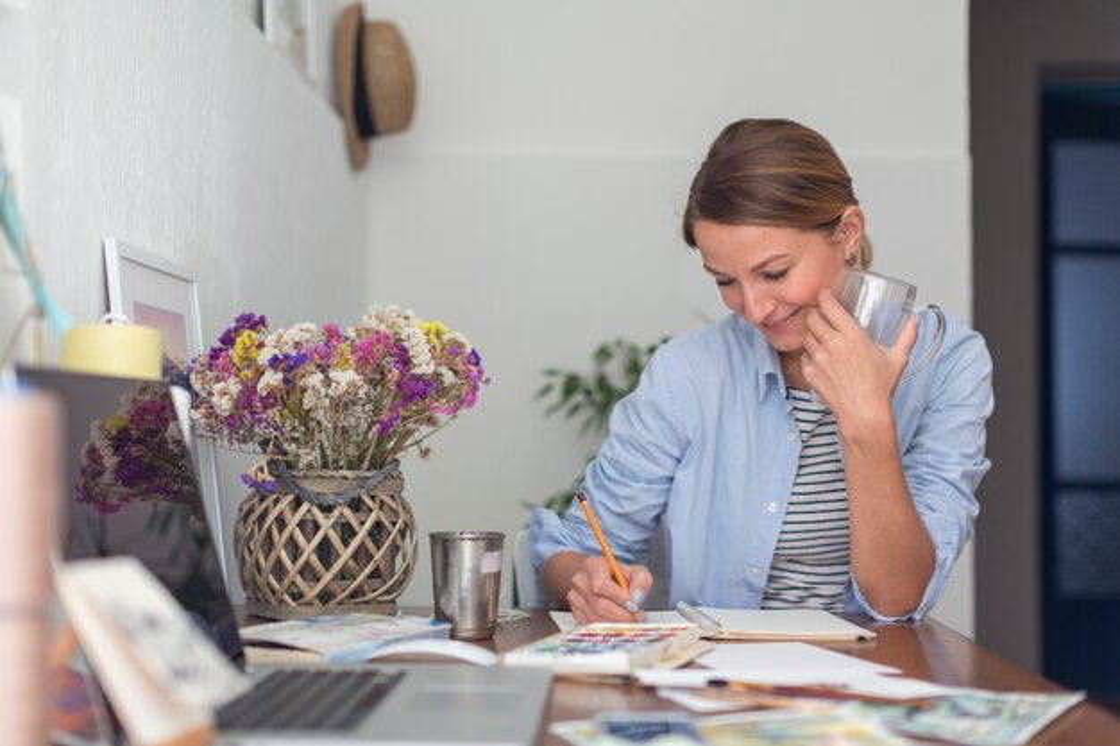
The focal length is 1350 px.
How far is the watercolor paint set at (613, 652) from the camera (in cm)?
124.3
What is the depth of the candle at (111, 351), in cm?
113.9
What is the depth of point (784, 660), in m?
1.229
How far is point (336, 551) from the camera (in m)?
1.493
